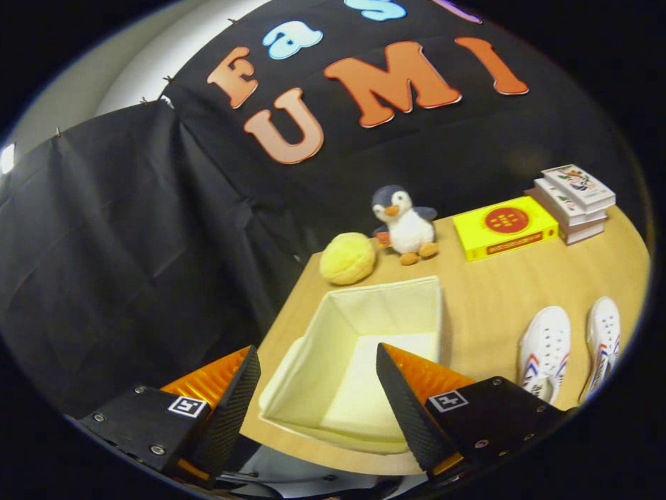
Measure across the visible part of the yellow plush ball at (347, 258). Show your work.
Actual span ≈ 15.9 cm
Opposite edges: (319, 258), (377, 258)
Apparent span = 377 - 319 = 58 px
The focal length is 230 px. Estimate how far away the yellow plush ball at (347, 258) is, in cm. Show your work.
Depth = focal length · actual span / apparent span = 230 · 15.9 / 58 = 63.1 cm
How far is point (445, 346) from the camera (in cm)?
33.2
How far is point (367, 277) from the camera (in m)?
0.627
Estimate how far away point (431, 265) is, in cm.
53.0
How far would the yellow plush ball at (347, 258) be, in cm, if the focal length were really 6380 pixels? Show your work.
Depth = focal length · actual span / apparent span = 6380 · 15.9 / 58 = 1749.0 cm
